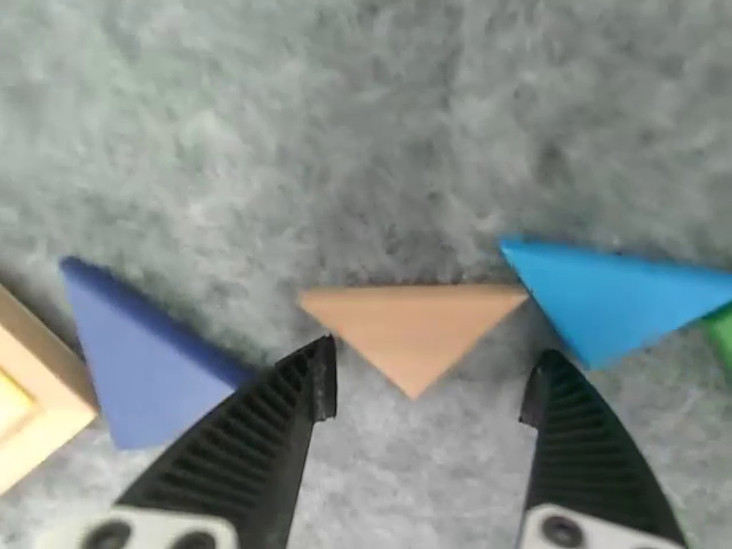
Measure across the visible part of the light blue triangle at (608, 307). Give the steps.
Real size ≈ 2.4 cm
Endpoints: (598, 368), (618, 255)
Size in the image = √((618 - 598)² + (368 - 255)²) = 115 px
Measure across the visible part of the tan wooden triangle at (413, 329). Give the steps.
Real size ≈ 2.6 cm
Endpoints: (413, 284), (415, 398)
Size in the image = √((415 - 413)² + (398 - 284)²) = 114 px
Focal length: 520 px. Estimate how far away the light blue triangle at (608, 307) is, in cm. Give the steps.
Distance = focal length × real size / size in the image = 520 × 2.4 / 115 = 10.9 cm
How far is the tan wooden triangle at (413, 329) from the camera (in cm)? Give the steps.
Distance = focal length × real size / size in the image = 520 × 2.6 / 114 = 11.9 cm
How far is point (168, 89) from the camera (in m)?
0.109
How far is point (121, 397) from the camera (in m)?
0.127
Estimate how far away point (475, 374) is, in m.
0.123
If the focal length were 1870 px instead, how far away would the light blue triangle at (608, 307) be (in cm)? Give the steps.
Distance = focal length × real size / size in the image = 1870 × 2.4 / 115 = 39.0 cm
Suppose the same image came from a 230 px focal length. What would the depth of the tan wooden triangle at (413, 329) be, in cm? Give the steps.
Distance = focal length × real size / size in the image = 230 × 2.6 / 114 = 5.2 cm
